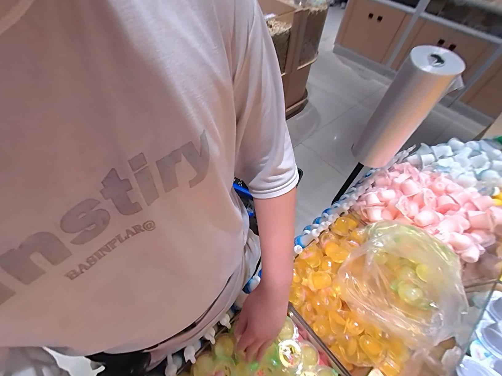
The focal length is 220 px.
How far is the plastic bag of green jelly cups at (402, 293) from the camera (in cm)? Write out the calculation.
Edges: (348, 255), (460, 324)
True size ≈ 26.0 cm
Size in pixels = √((460 - 348)² + (324 - 255)²) = 132 px
Depth = focal length × true size / size in pixels = 220 × 26.0 / 132 = 43.3 cm
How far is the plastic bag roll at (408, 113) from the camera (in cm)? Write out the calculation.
Edges: (446, 49), (357, 161)
True size ≈ 33.5 cm
Size in pixels = √((446 - 357)² + (161 - 49)²) = 143 px
Depth = focal length × true size / size in pixels = 220 × 33.5 / 143 = 51.5 cm
